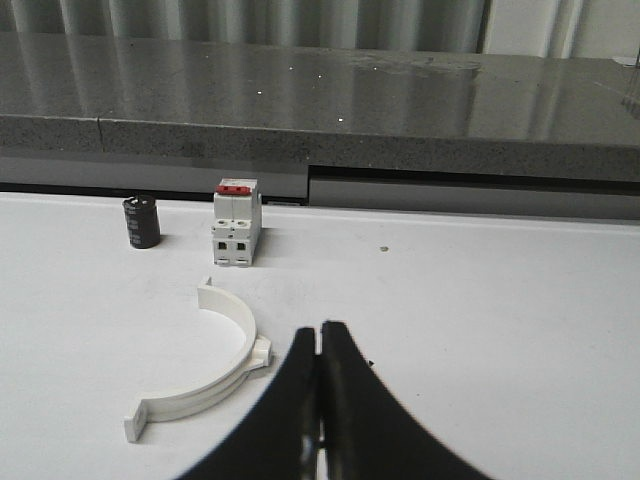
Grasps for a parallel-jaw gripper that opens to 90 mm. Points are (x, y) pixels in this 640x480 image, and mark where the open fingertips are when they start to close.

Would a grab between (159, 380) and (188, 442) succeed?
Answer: No

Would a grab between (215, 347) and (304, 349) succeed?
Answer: Yes

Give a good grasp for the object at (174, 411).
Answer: [[228, 354], [286, 360]]

